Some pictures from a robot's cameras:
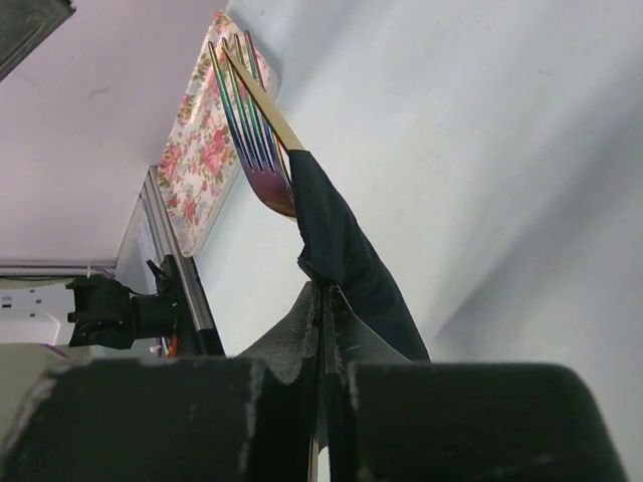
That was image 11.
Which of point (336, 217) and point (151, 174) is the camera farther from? Point (151, 174).
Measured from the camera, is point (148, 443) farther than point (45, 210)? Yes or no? No.
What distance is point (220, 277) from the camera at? 0.52 meters.
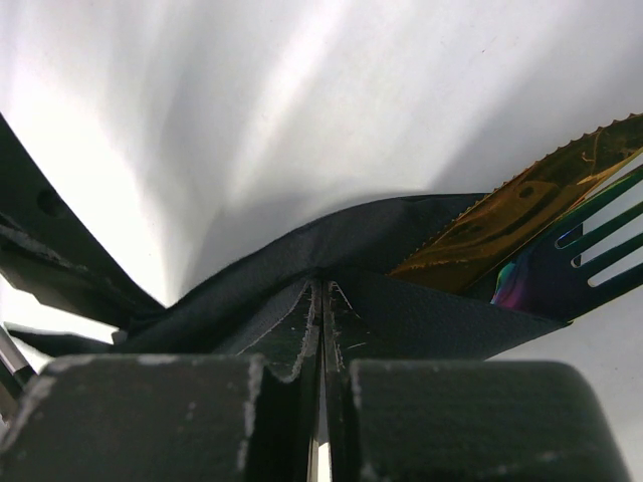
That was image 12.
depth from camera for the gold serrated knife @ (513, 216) 0.11 meters.
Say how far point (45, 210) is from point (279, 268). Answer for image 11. 0.58 meters.
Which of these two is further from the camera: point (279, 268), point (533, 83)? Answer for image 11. Point (279, 268).
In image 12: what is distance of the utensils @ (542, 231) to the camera 0.11 meters.
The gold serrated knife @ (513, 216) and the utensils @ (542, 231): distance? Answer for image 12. 0.01 meters.
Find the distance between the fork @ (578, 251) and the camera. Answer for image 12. 0.11 meters.
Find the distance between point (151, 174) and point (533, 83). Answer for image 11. 0.69 meters.
